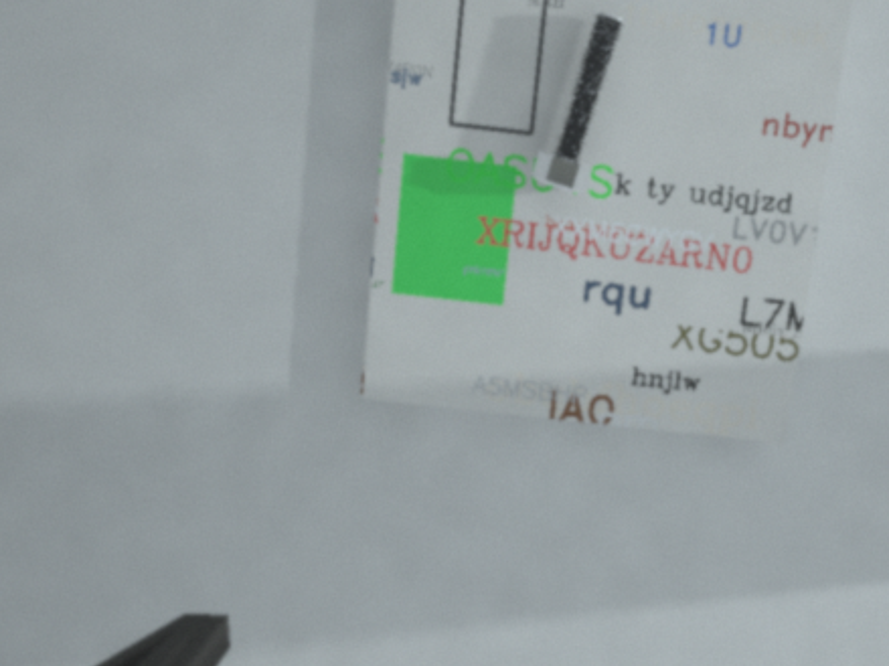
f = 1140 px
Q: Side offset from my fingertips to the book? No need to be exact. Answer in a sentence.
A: I need to move sideways to line up with the book, and the move is 0.02 m right.
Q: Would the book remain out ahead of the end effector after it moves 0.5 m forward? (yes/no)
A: No.
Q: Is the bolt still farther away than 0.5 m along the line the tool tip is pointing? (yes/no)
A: No.
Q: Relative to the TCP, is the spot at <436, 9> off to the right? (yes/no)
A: No.
